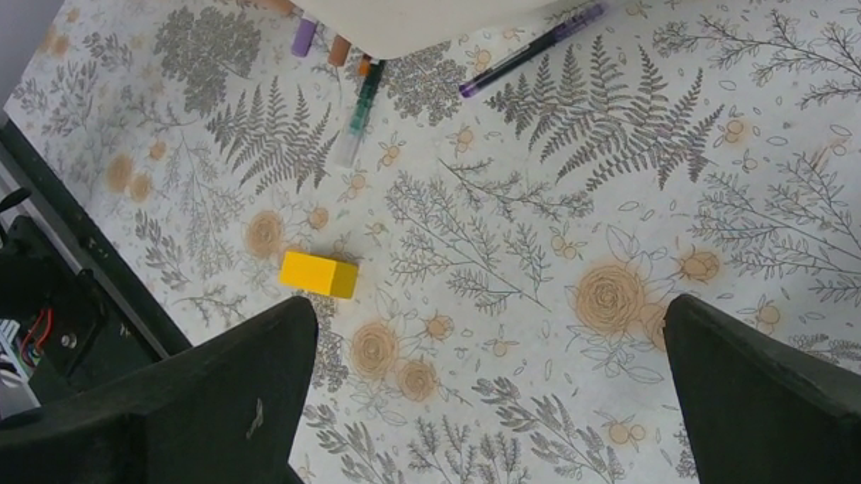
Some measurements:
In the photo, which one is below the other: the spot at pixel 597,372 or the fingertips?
In the photo, the spot at pixel 597,372 is below the fingertips.
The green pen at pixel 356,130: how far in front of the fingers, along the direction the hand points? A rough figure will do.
Close to 11 in.
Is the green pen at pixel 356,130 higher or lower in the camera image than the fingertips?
The green pen at pixel 356,130 is higher in the camera image.
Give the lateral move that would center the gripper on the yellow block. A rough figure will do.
Just about 5 in to the left.
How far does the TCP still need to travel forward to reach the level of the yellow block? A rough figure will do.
7 in from the fingertips.
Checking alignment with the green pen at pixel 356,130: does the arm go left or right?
Left for the green pen at pixel 356,130.
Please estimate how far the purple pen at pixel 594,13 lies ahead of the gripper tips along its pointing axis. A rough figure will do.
11 in from the fingertips.
